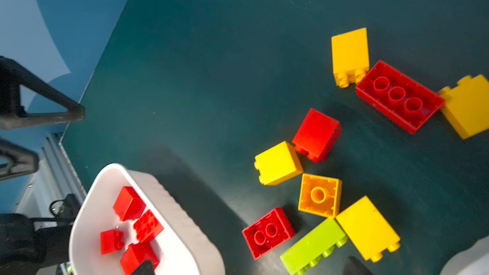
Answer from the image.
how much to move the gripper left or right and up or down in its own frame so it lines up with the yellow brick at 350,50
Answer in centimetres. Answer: 10.8 cm to the right, then 6.7 cm up.
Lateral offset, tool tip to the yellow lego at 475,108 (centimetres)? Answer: 18.9 cm to the right.
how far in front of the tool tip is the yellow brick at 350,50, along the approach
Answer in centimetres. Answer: 17.1 cm.
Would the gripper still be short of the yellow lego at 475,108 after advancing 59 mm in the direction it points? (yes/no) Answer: Yes.
